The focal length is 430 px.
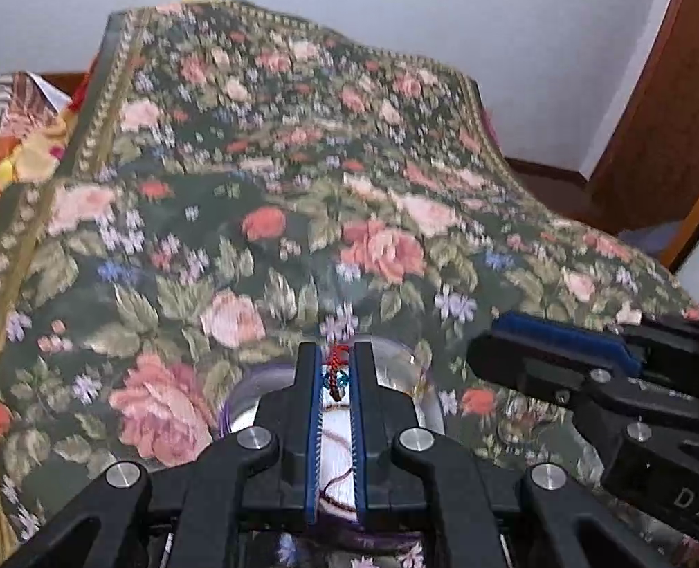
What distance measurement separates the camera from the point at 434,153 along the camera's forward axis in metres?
0.680

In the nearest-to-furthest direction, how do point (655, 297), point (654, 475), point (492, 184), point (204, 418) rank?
point (654, 475) < point (204, 418) < point (655, 297) < point (492, 184)

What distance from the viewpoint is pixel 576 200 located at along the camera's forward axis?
6.813ft

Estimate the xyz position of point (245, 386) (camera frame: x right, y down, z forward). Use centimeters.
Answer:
(-4.3, 4.3, 16.9)

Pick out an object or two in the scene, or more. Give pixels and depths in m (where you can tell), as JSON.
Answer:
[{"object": "tin", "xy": [247, 392]}, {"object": "bedspread", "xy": [309, 190], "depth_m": 0.300}]

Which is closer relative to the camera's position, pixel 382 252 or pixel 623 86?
pixel 382 252

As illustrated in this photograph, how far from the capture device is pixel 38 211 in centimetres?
23.9

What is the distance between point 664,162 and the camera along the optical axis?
1.595m

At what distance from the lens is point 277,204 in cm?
27.5

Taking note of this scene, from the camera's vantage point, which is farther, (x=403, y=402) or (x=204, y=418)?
(x=204, y=418)

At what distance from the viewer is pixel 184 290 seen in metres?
0.229

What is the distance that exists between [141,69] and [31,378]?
468 mm

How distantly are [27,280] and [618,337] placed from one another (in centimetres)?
29.0

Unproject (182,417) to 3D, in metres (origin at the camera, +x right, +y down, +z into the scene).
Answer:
(-0.075, 0.062, 0.177)

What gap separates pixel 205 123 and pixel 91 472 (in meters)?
0.457

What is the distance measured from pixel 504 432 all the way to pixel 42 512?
240 mm

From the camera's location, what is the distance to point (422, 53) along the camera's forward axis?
4.863ft

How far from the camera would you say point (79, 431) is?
0.501 ft
